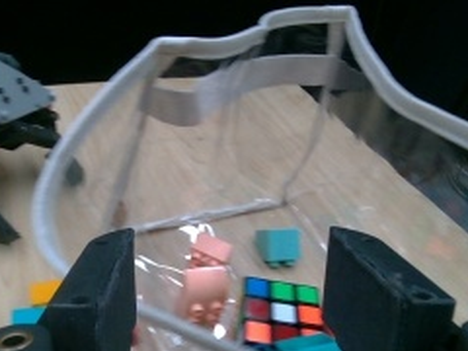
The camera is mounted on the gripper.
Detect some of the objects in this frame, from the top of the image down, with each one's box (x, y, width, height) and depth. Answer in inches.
1. teal toy block: [255, 228, 45, 41], 15.1 in
2. pink toy block: [189, 232, 43, 37], 13.9 in
3. pink toy block: [176, 265, 54, 63], 12.5 in
4. yellow block: [29, 279, 33, 27], 11.8 in
5. teal toy block: [12, 306, 33, 20], 11.2 in

